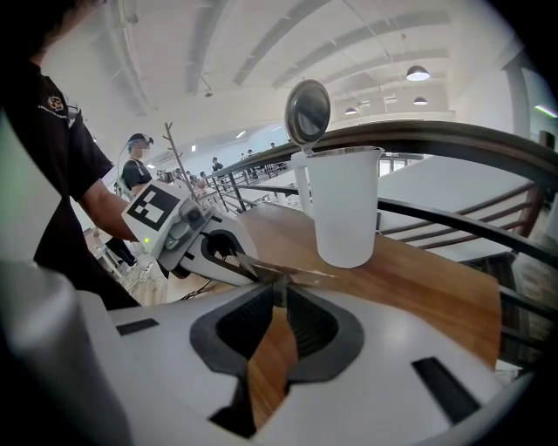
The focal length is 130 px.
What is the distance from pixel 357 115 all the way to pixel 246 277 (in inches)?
273.35

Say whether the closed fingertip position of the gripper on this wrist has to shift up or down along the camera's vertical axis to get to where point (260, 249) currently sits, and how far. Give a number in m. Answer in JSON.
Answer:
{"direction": "down", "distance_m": 0.046}

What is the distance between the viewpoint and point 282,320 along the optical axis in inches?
8.23

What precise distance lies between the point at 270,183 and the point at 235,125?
2.538 m

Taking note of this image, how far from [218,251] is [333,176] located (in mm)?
214

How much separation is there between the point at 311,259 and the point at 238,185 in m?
1.269

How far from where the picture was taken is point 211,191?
2.088 m

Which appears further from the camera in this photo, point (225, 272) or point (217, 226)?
point (217, 226)

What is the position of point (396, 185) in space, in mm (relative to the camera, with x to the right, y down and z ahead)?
(1534, -446, 1365)

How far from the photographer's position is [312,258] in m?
0.324

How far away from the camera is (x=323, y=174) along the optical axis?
0.197 meters

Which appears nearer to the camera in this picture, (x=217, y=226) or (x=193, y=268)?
(x=193, y=268)

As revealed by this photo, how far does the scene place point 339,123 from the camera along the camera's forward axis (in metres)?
4.809

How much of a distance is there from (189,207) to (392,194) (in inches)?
84.10

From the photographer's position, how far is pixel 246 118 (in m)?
4.034

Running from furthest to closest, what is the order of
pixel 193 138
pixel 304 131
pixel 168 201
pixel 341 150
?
pixel 193 138 → pixel 341 150 → pixel 304 131 → pixel 168 201

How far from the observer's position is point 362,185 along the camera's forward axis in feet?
0.594

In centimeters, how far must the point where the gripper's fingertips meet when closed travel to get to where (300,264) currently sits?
22.8

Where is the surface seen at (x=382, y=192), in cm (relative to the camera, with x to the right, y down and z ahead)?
(145.2, -38.1, 156.4)

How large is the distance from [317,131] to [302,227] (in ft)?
0.992

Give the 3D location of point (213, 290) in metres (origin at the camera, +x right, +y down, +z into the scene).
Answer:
(-0.186, 0.200, 0.317)

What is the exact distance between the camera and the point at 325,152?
26.3cm

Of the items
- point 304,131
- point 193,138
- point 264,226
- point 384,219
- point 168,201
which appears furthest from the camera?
point 193,138

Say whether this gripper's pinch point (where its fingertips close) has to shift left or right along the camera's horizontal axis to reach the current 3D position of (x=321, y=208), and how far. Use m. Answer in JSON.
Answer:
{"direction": "right", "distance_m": 0.084}

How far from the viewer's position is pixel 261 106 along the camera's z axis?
3.970 m

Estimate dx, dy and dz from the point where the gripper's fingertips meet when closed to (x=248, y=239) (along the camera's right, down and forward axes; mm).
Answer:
(-36, -25, 66)

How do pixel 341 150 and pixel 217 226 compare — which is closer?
pixel 217 226
